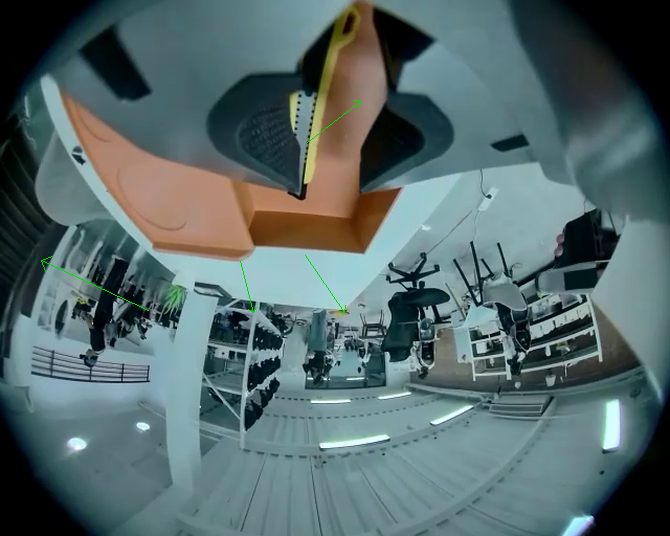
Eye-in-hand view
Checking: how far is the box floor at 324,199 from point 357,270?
Around 20 cm.
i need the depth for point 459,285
230 cm from the camera.
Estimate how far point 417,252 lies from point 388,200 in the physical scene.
They're about 172 cm apart.
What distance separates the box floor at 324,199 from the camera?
18 cm.
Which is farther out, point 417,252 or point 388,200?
Point 417,252 is more distant.
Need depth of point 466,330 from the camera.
335 cm or so.
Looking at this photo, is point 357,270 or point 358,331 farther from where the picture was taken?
The farther one is point 358,331.
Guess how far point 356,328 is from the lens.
It's roughly 563 cm from the lens.
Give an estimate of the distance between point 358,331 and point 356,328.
Roughly 14 cm in a straight line.
